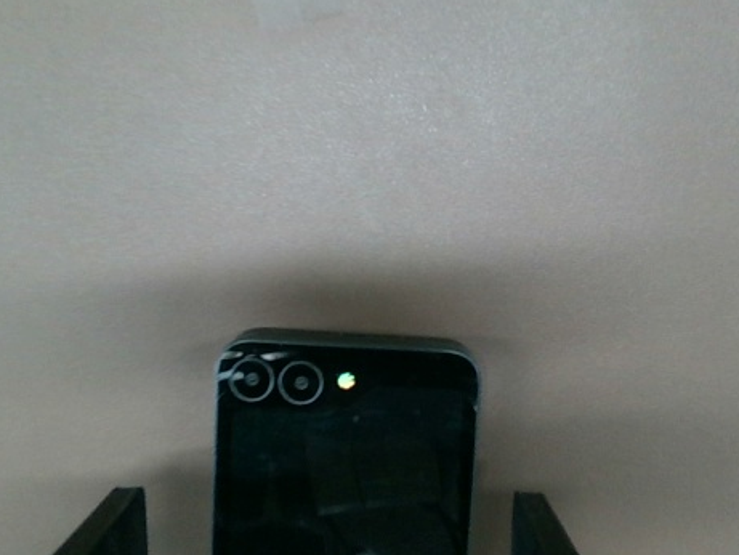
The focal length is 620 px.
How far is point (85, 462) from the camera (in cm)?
18.2
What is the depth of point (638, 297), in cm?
17.7
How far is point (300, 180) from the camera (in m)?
0.174
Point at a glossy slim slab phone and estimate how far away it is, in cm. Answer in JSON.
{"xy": [345, 432], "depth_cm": 15.9}
